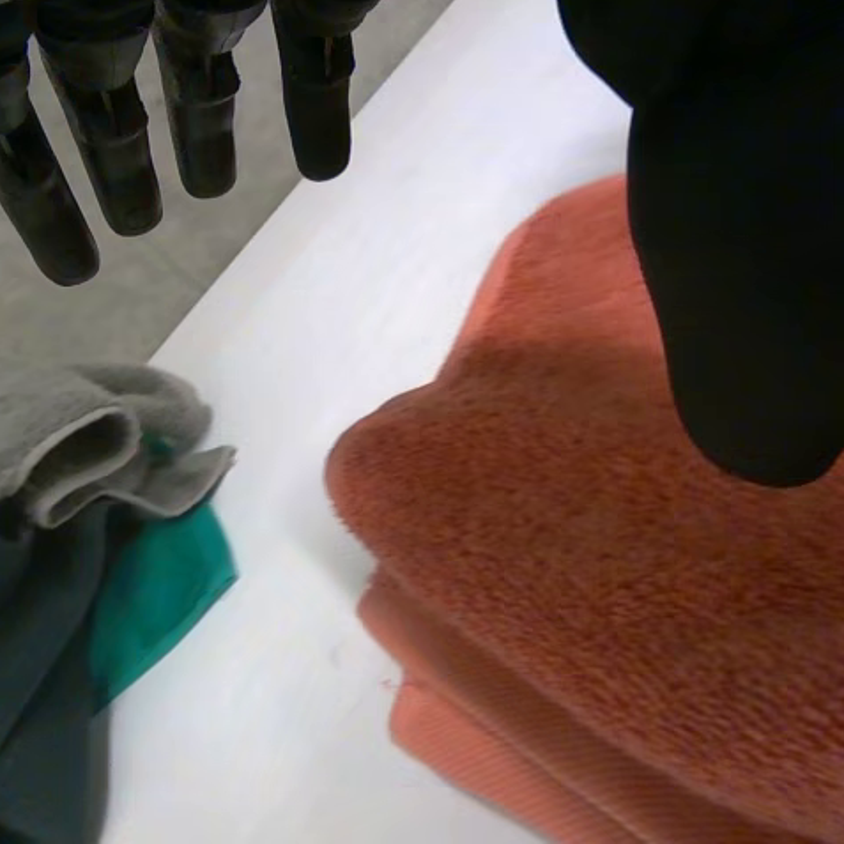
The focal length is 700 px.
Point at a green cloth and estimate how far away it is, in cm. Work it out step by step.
Pixel: (176, 570)
Edge pixels: (90, 663), (217, 522)
Apparent span = √((217 - 90)² + (663 - 522)²) = 190 px
Real span ≈ 9.2 cm
Distance = focal length · real span / apparent span = 700 · 9.2 / 190 = 33.9 cm
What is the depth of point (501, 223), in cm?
36.8
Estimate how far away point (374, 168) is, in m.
0.58
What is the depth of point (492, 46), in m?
0.56
